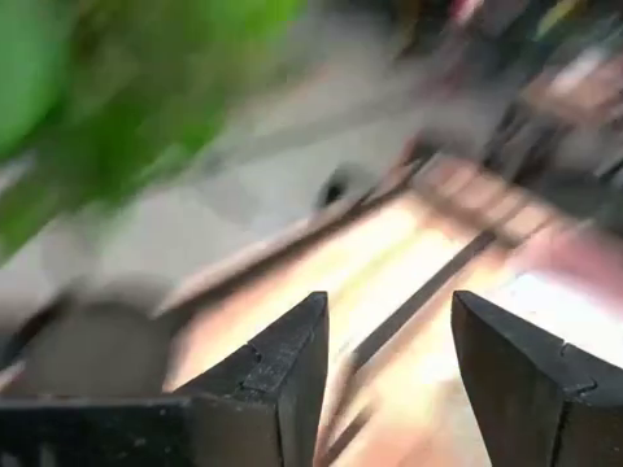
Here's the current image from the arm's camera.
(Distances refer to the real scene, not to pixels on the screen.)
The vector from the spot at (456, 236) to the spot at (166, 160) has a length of 69.0 centimetres.
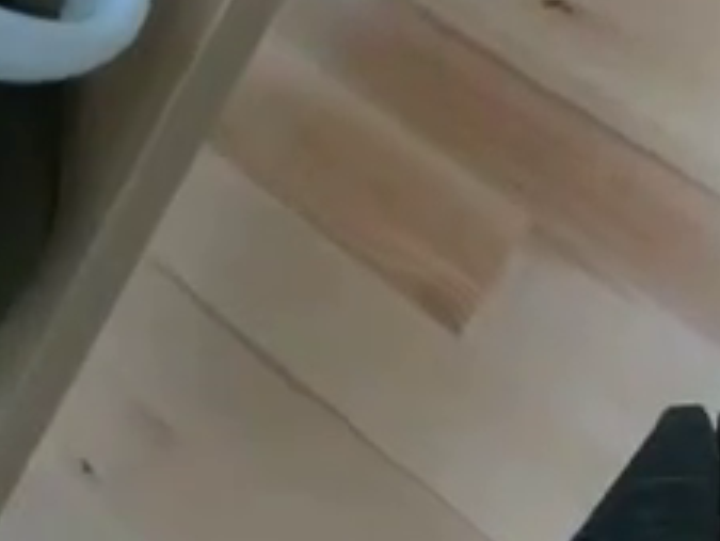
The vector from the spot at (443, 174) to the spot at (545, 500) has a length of 10.9 centimetres.
